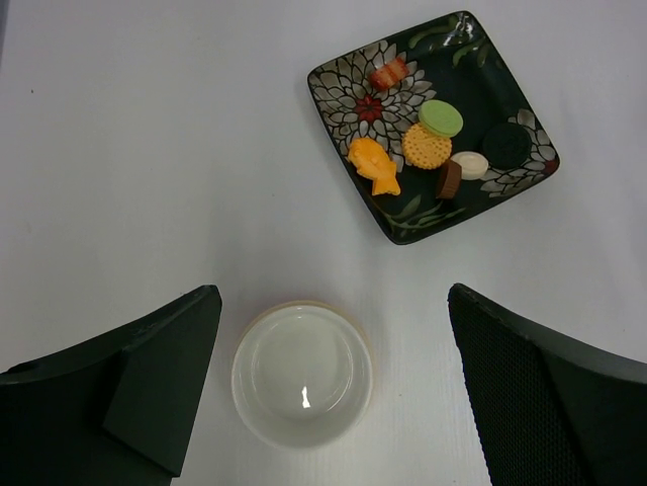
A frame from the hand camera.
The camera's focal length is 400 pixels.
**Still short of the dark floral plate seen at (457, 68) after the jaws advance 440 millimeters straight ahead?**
no

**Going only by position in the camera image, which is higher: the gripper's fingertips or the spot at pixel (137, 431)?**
the gripper's fingertips

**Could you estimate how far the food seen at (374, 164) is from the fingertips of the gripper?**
about 232 millimeters

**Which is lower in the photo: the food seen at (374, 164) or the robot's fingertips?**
the robot's fingertips

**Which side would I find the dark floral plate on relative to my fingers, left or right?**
right

